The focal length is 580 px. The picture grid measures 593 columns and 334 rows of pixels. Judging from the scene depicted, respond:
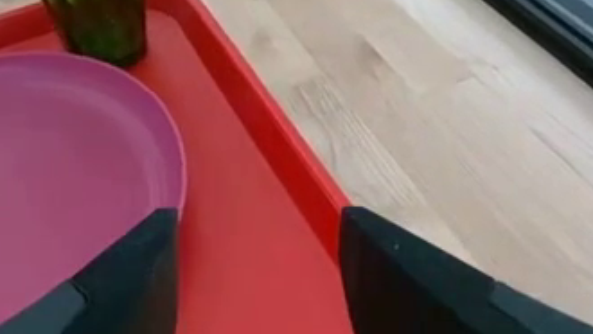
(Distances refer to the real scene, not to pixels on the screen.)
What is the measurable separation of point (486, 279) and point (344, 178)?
0.30 meters

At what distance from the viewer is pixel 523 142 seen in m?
0.41

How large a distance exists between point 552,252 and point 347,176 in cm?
12.1

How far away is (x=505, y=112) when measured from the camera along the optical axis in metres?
0.42

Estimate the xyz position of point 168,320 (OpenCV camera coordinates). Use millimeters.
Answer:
(-20, 24, 91)

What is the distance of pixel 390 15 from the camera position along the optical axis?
0.49 m

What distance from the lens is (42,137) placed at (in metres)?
0.38

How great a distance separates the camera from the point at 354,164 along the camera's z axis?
0.39m

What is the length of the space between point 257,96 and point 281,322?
0.504 ft

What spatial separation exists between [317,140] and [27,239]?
0.652ft

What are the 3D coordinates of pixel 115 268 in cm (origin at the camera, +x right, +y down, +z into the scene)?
(-2.4, 1.4, 7.6)

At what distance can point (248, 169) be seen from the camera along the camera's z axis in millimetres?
383

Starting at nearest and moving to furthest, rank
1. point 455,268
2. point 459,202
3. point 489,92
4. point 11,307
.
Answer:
point 455,268
point 11,307
point 459,202
point 489,92

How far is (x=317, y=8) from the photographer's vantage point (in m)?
0.50

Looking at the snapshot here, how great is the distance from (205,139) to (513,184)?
7.75 inches

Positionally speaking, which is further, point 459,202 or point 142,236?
point 459,202

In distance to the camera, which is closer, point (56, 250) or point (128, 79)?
point (56, 250)

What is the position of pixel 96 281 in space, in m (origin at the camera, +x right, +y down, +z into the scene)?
(-0.026, 0.015, 0.072)

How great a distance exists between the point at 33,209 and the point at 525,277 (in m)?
0.29

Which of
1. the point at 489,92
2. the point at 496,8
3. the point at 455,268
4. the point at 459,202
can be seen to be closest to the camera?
the point at 455,268

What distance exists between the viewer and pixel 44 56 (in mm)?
395

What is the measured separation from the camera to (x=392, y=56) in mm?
459

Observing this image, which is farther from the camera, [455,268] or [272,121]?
[272,121]
